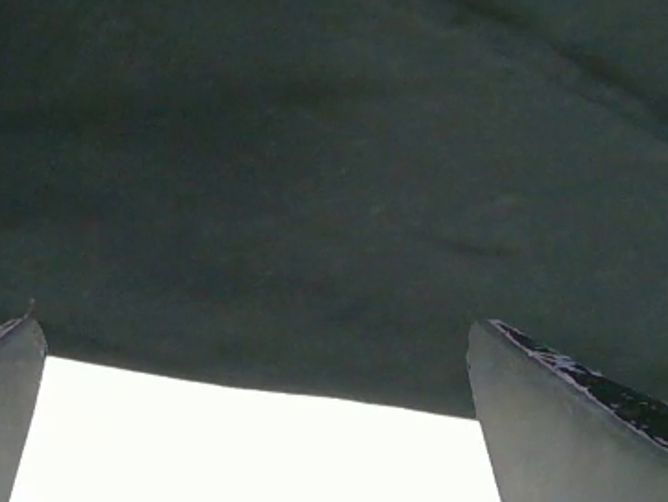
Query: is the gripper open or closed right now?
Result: It's open, with a wide gap between the two fingers.
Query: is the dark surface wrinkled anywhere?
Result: Yes, there are some faint creases, such as near the top right.
Query: What's the distance from my viewpoint to the black cloth at [312, 109]?
Result: 20.1 cm
Query: Where does the black cloth at [312, 109] sit, left or right, with respect to the gripper?
Result: right
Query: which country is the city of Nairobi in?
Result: Nairobi is in Kenya.
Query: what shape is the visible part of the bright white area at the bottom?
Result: Roughly a four-sided trapezoid
